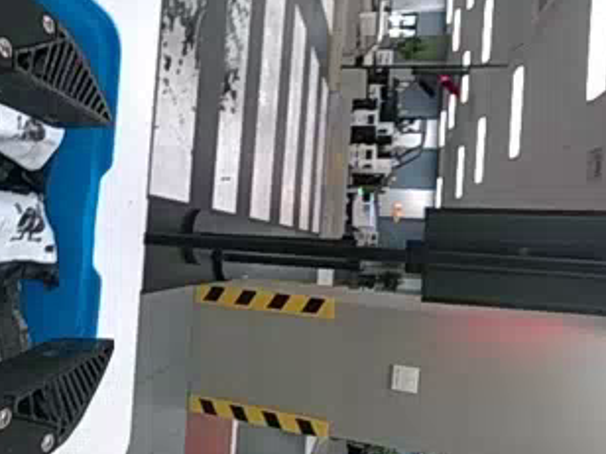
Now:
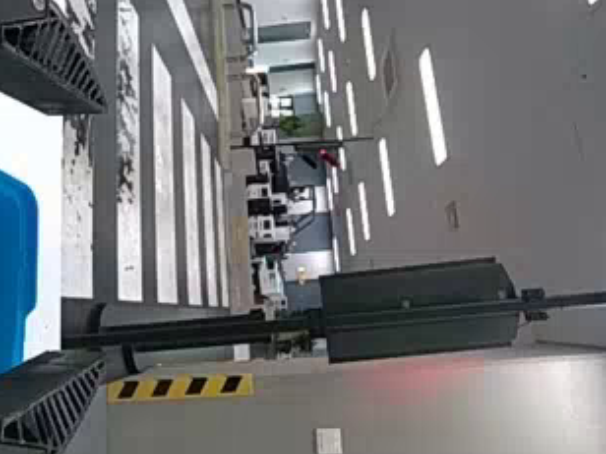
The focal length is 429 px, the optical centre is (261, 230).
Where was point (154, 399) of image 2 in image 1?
[237, 307]
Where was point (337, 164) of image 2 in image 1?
[458, 94]
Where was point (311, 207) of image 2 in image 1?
[419, 141]
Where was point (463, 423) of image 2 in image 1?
[563, 391]
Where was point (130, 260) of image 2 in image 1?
[227, 171]
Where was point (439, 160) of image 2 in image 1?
[592, 94]
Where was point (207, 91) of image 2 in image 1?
[324, 1]
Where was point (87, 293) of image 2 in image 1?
[183, 197]
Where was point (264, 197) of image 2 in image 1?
[370, 125]
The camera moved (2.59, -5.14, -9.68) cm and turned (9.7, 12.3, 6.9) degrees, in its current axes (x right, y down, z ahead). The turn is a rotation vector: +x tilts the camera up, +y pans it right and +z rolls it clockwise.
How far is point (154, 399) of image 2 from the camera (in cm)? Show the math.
Same point in image 1: (237, 307)
Lens distortion: small
With the camera's turn undone = (237, 307) rotated by (-9.7, -12.3, -6.9) degrees = (154, 398)
Parallax in y = 398 - 399 = -1 px, too small to triangulate
Depth by eye ≈ 231.9 cm
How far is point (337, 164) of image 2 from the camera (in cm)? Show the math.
Same point in image 1: (458, 94)
Lens distortion: small
With the camera's turn undone = (458, 94) rotated by (-9.7, -12.3, -6.9) degrees = (338, 162)
Parallax in y = 162 - 164 = -2 px, too small to triangulate
Depth by eye ≈ 740.5 cm
